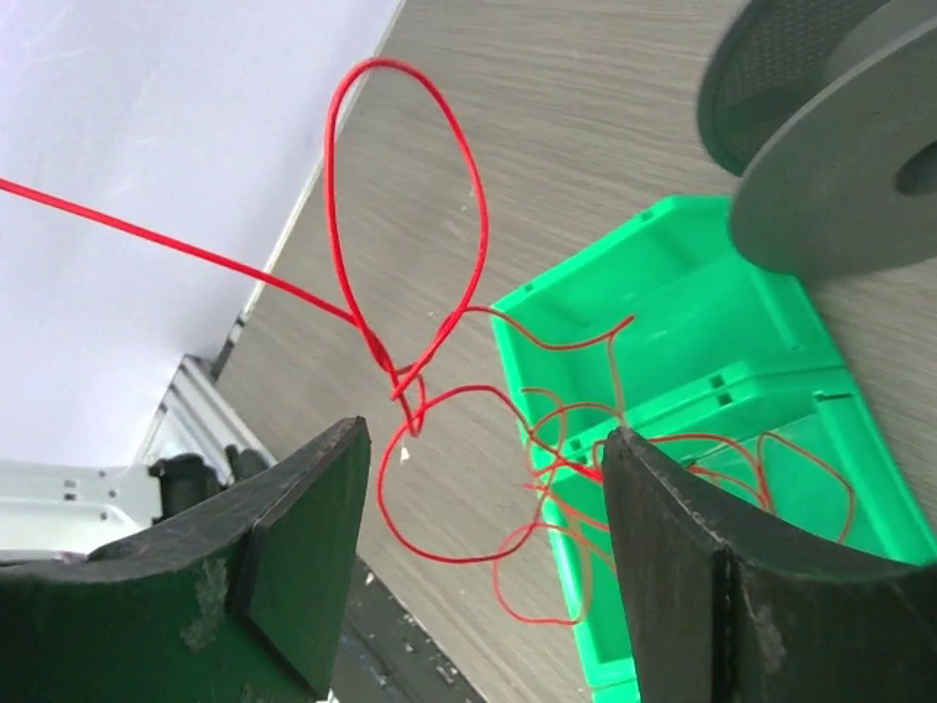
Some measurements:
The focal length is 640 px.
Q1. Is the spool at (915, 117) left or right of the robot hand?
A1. right

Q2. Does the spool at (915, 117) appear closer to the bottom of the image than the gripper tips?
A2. no

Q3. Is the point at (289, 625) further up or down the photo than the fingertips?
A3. down

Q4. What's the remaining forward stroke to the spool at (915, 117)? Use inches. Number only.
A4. 5.5

